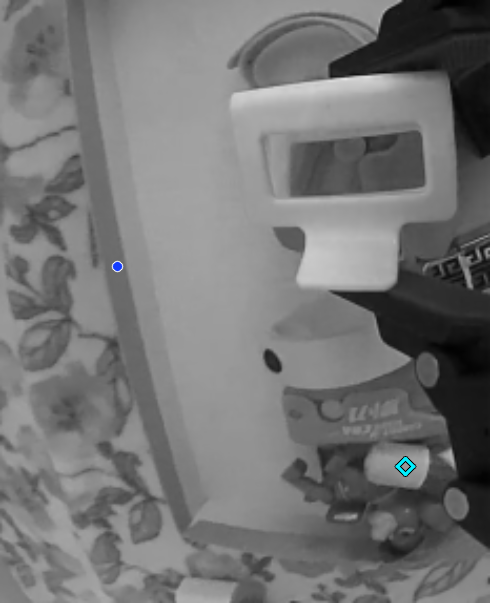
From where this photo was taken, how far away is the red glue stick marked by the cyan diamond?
18 cm
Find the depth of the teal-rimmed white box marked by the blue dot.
20 cm
